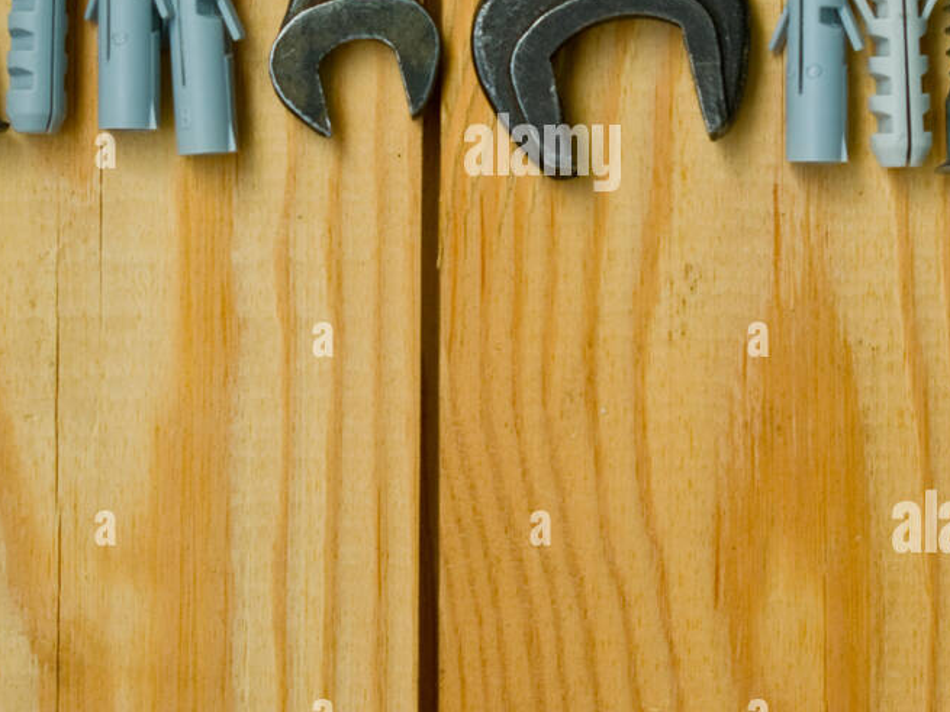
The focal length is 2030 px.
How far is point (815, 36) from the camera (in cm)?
25.8
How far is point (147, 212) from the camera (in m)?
0.27
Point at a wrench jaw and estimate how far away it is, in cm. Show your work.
Pixel: (575, 12)
Edge pixels: (477, 71), (747, 18)
Size in the image = sqrt((747 - 477)**2 + (71 - 18)**2) = 275 px
Real size ~ 3.6 cm
Distance = focal length * real size / size in the image = 2030 * 3.6 / 275 = 26.6 cm
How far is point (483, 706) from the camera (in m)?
0.27
